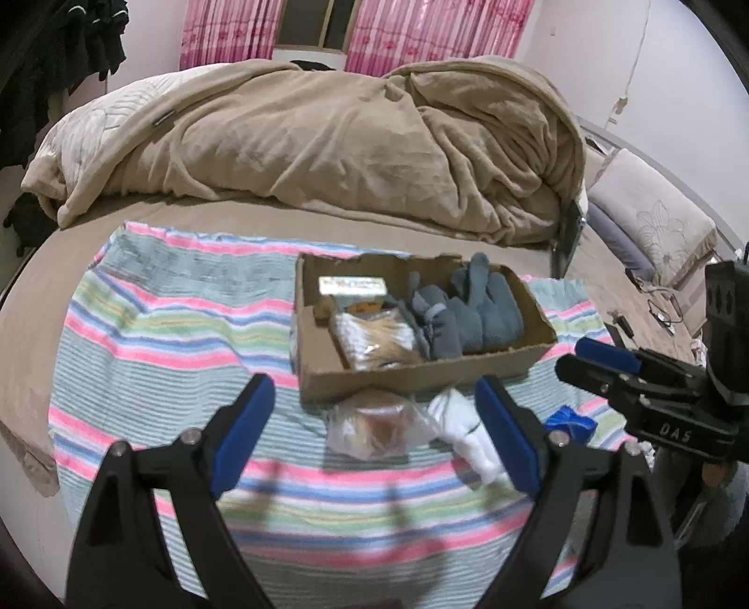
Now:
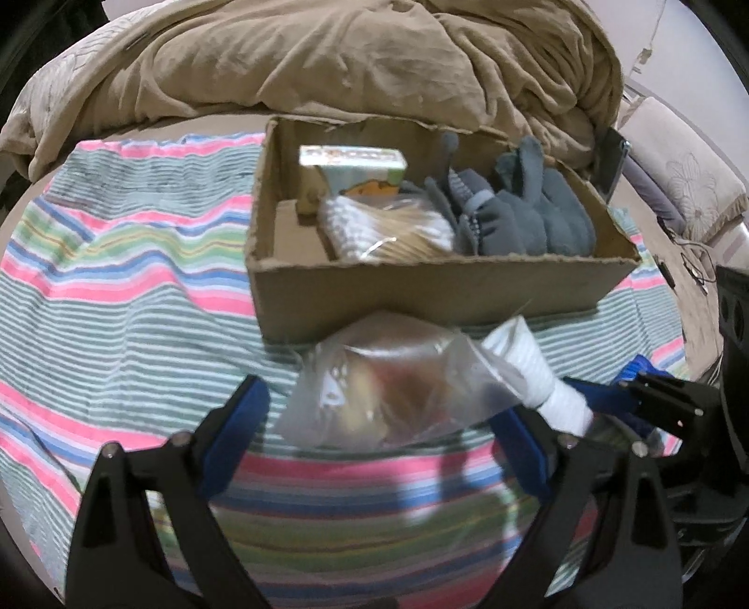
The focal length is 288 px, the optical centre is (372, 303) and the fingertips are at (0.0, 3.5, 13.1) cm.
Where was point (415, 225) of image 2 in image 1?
[391, 334]
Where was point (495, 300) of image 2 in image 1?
[437, 380]
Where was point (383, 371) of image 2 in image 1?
[371, 420]
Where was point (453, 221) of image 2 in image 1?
[415, 328]
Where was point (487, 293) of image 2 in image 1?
[432, 377]
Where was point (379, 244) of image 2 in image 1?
[369, 349]
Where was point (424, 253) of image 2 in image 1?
[396, 351]
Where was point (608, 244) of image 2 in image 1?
[534, 330]
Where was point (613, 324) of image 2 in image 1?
[543, 384]
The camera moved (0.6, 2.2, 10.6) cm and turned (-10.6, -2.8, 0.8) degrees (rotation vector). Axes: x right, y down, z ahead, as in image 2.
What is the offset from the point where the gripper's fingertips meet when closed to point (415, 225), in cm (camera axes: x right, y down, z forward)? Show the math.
Match in image 1: (391, 334)
Lens distortion: small
With the camera's turn undone = (391, 334) rotated by (10.6, 2.8, -0.8) degrees = (405, 280)
Shift in y = 280 - 225 = 55 px
Pixels from centre = 280 - 303 = -23 px
Depth = (focal length × move down - pixels from centre × move ahead) / shift = (288 × 2.2 - (-23) × 10.6) / 55 = (633.6 - (-243.8)) / 55 = 877.4 / 55 = 16.0 cm
Right of the camera ≈ 2.5 cm
Down from the camera ≈ -4.5 cm
Offset = (right, down, depth) - fingertips = (2.5, -4.5, 16.0) - (0.0, 3.5, 13.1) = (2.5, -8.0, 2.9) cm
Between the fingers? no
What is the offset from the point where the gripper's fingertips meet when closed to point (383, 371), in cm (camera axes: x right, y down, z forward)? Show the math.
Match in image 1: (371, 420)
Lens distortion: too large to triangulate
Depth ≈ 9.1 cm
Right of the camera = (x - centre x) × depth / focal length = (383 - 372) × 9.1 / 288 = 0.3 cm
Down from the camera = (y - centre y) × depth / focal length = (371 - 303) × 9.1 / 288 = 2.1 cm
Offset = (right, down, depth) - fingertips = (0.3, 2.1, 9.1) - (0.0, 3.5, 13.1) = (0.3, -1.4, -4.0) cm
Between the fingers? no
